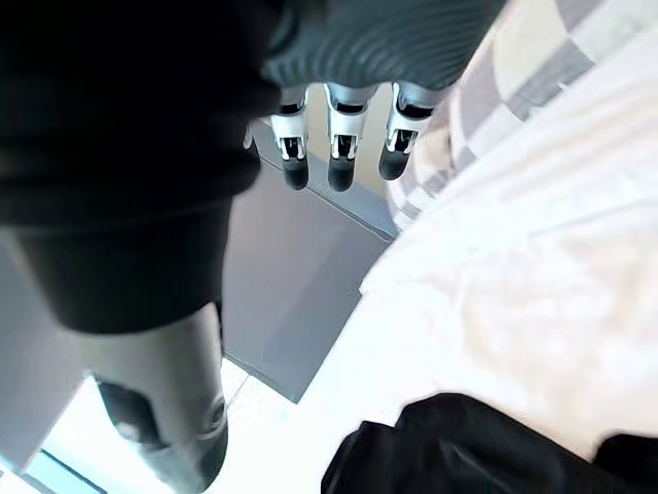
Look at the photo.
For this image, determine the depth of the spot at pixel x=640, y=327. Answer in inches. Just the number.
8.7
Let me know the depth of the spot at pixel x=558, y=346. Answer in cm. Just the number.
27.5
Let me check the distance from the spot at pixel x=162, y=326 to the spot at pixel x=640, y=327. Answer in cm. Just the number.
30.8
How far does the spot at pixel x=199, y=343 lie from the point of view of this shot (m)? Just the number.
0.070
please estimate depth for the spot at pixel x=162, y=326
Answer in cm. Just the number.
6.3
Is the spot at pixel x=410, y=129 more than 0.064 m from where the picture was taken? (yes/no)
yes
